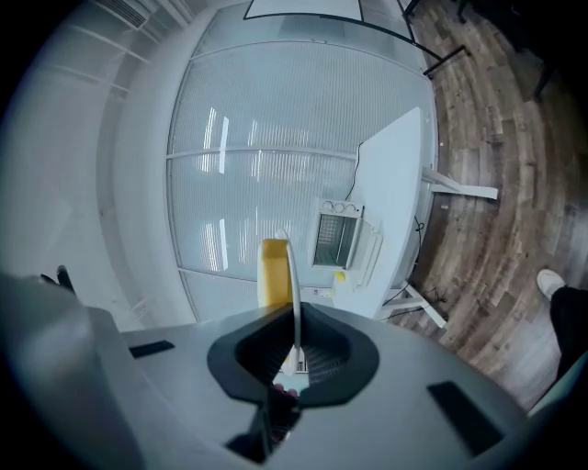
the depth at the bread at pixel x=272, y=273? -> It's about 4.3 inches away.
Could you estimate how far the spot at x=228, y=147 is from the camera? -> Depth: 35.4 inches.
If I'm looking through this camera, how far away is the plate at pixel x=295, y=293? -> About 4.0 inches.
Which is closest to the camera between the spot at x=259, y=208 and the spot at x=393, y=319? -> the spot at x=259, y=208
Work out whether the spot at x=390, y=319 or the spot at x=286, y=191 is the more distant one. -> I think the spot at x=390, y=319.
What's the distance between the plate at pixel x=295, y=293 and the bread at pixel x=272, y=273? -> The distance is about 1.0 inches.
